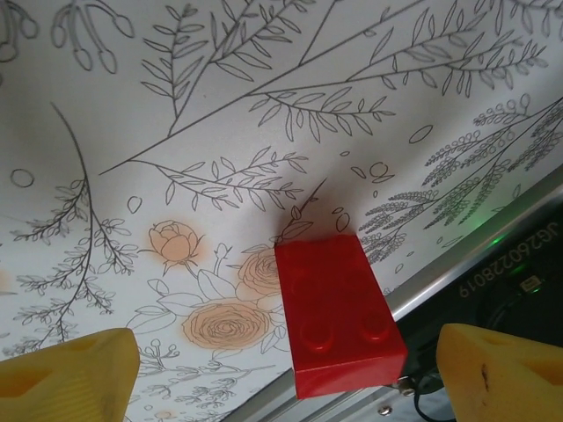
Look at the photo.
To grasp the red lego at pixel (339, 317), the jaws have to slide right.
